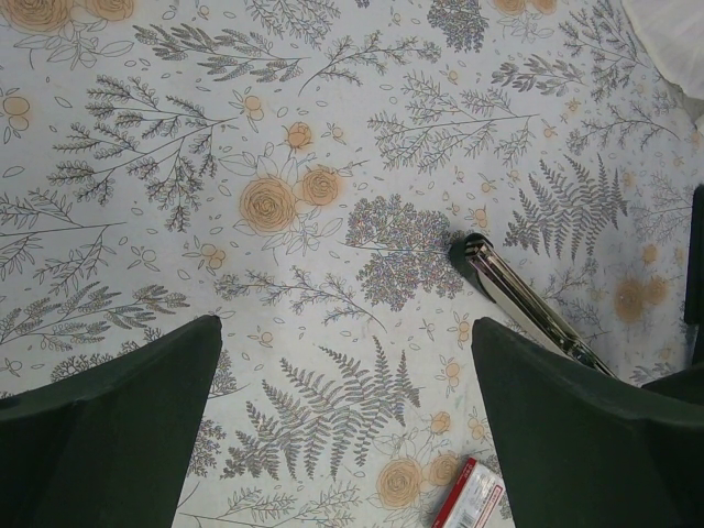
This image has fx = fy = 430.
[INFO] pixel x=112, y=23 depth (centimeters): 26.7
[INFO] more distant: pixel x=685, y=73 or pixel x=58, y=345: pixel x=685, y=73
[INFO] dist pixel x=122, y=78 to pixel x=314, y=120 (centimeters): 12.6
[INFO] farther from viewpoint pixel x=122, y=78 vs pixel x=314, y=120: pixel x=314, y=120
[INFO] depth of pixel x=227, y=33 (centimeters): 29.1
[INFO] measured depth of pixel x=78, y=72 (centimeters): 26.1
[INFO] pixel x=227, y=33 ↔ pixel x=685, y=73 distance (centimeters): 45.2
